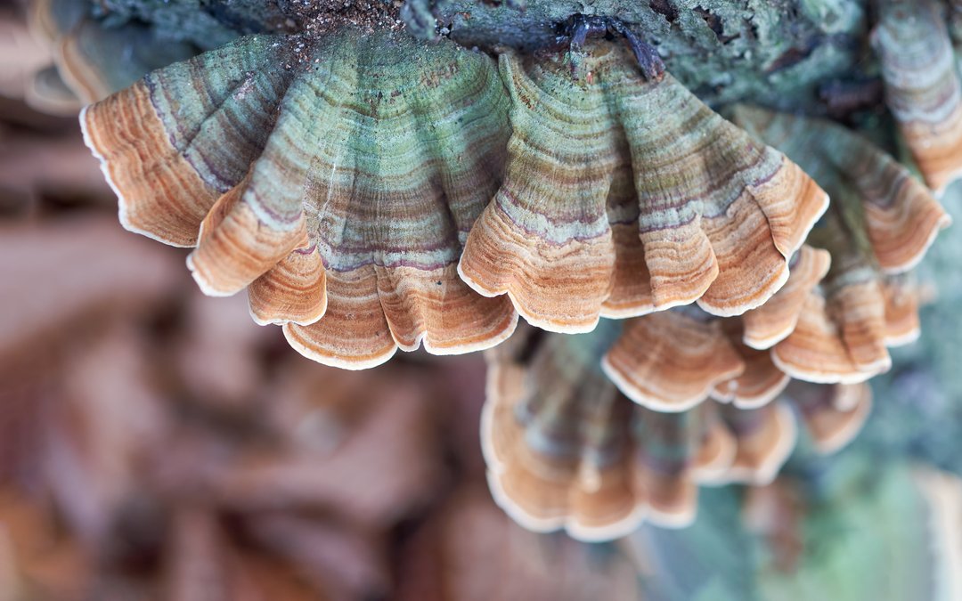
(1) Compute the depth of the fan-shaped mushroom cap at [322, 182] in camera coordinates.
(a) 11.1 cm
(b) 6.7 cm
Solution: a
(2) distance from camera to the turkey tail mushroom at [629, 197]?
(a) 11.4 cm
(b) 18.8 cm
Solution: a
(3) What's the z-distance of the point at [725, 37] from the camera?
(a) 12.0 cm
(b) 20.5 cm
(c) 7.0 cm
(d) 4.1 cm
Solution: a
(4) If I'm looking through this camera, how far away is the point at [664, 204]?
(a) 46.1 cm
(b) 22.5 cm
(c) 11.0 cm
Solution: c
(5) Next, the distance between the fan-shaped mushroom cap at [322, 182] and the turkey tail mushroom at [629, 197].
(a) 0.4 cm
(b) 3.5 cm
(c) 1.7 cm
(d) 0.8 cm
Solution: b
